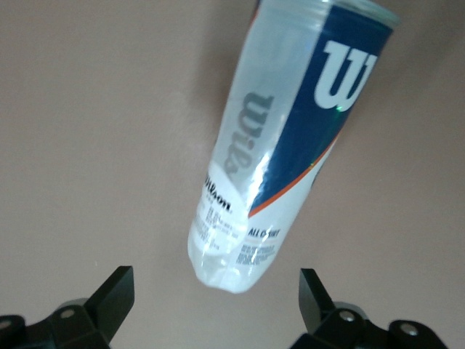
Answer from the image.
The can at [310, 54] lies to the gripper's right.
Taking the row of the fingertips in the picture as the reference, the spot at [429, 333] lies below it.
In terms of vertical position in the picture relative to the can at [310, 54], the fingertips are further down.
